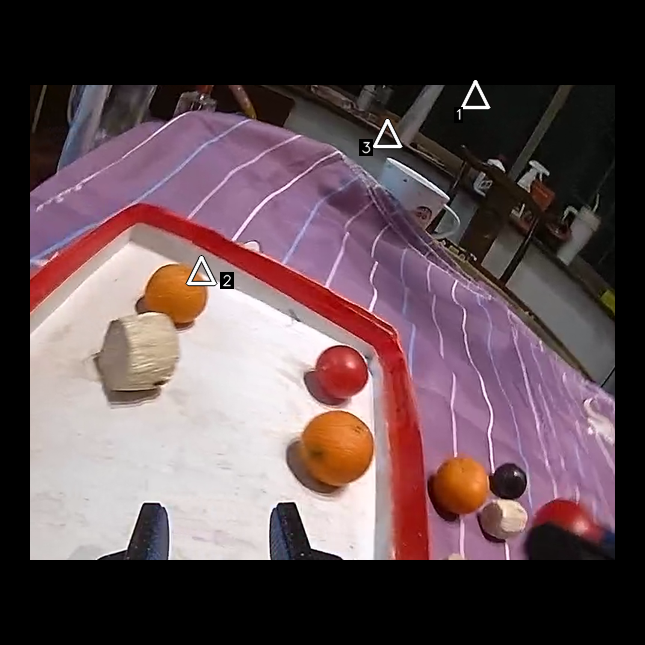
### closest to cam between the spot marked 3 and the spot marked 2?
That would be the spot marked 2.

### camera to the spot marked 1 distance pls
About 158.7 centimeters.

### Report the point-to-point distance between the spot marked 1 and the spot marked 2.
Straight line: 170.4 centimeters.

